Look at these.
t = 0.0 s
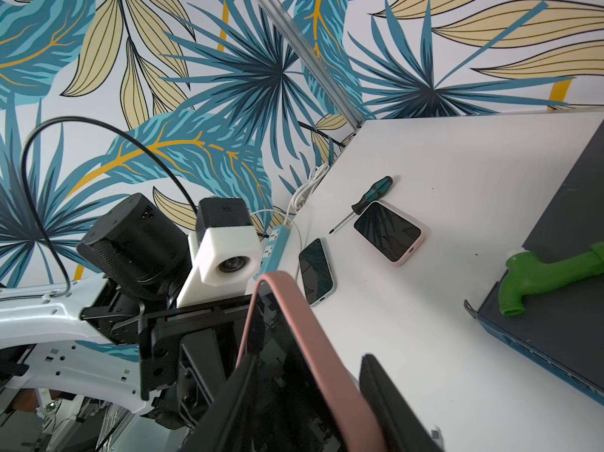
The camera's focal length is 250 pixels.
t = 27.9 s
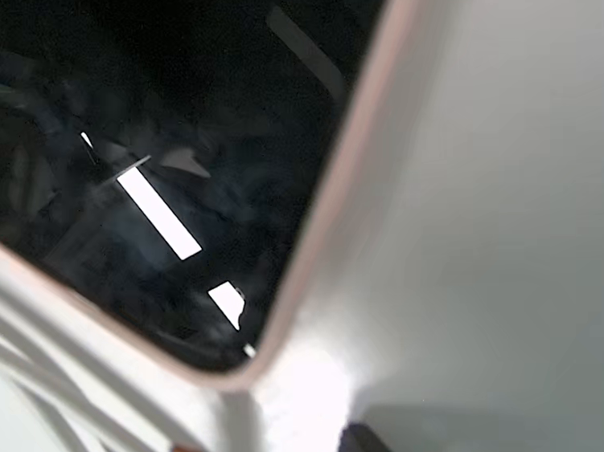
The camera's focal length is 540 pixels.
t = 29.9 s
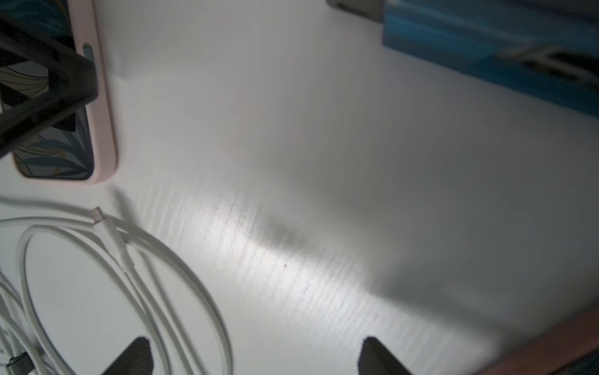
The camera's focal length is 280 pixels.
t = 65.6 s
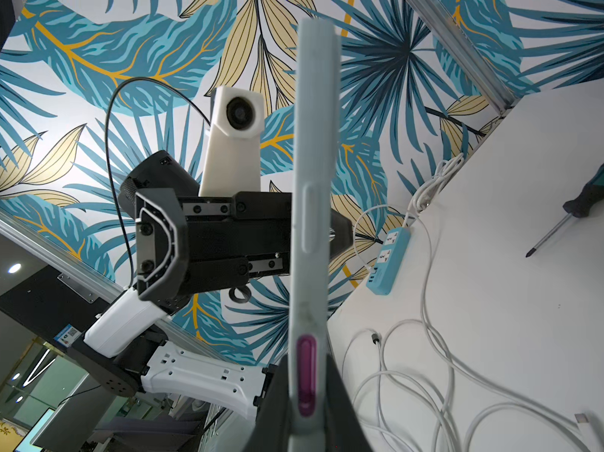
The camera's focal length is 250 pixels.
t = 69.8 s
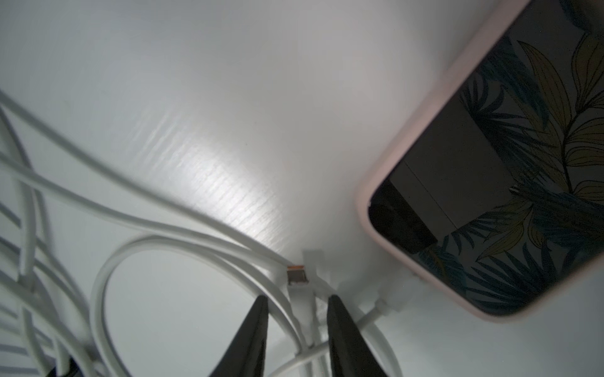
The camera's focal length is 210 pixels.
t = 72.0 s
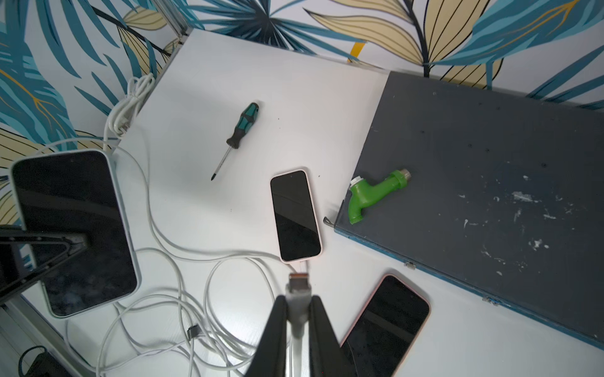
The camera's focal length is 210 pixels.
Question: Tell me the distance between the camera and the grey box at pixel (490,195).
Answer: 29.8 cm.

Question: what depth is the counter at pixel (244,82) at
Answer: 49.6 cm.

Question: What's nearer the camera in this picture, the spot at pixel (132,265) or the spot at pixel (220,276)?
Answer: The spot at pixel (132,265).

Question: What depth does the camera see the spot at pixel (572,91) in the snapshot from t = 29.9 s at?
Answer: 8.4 cm.

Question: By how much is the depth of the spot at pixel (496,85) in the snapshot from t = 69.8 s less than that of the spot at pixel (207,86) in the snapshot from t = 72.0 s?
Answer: 44.9 cm.

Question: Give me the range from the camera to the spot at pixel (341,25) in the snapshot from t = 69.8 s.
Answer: 7.1 cm.

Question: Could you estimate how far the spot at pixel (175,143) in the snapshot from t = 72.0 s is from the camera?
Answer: 48.2 cm.

